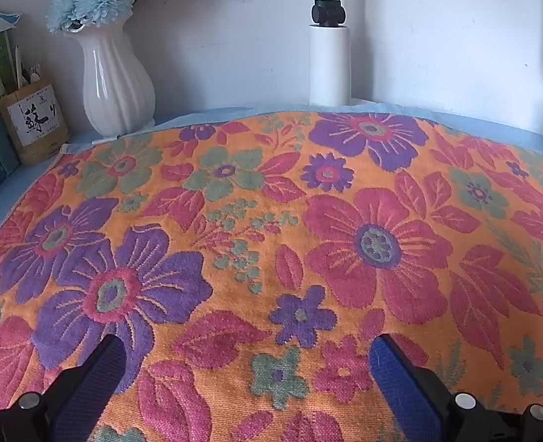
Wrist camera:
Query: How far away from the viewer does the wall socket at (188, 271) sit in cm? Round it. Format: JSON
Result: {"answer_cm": null}
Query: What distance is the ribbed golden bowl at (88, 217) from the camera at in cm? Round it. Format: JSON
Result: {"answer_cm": null}
Query: Estimate depth: the surface at (440, 309). (Unit: cm) Round it. Format: JSON
Result: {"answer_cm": 14}
Query: Next: the surface at (375, 36) or the surface at (62, 343), which is closer to the camera? Format: JSON
Result: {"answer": "surface at (62, 343)"}
